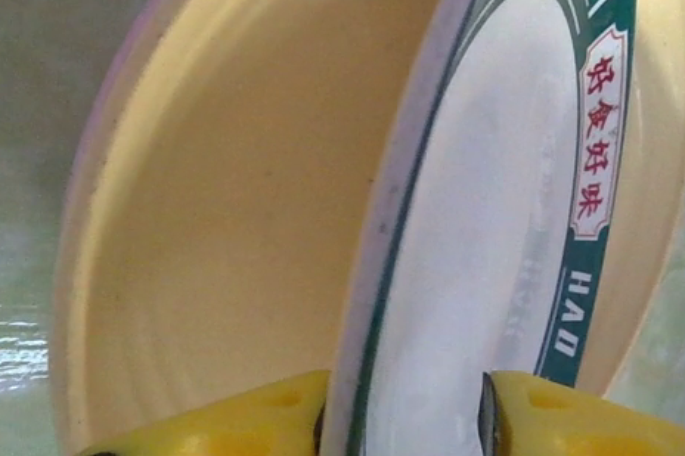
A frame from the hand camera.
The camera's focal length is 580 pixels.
For this image, determine the depth of the yellow plate at (232, 154). Report lengths in centimeters.
=> 13.2 cm
Seen from my wrist camera, is the yellow plate at (232, 154) above or below my line, and how far? Report lengths in centimeters.
=> 1.3 cm up
need to line the fingers up with the yellow plate at (232, 154), which way, left or right?
=> Left
